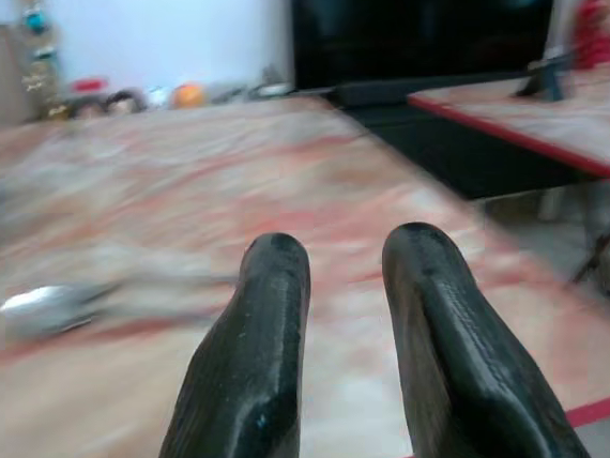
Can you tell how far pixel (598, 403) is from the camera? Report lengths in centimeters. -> Roughly 22.7 centimeters
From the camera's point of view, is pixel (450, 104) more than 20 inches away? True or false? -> True
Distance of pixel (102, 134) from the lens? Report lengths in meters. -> Roughly 0.844 meters
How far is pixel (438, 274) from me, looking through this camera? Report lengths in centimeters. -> Roughly 7.6 centimeters
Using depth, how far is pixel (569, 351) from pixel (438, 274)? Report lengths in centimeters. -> Roughly 23.8 centimeters
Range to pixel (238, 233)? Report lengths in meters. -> Roughly 0.411 meters
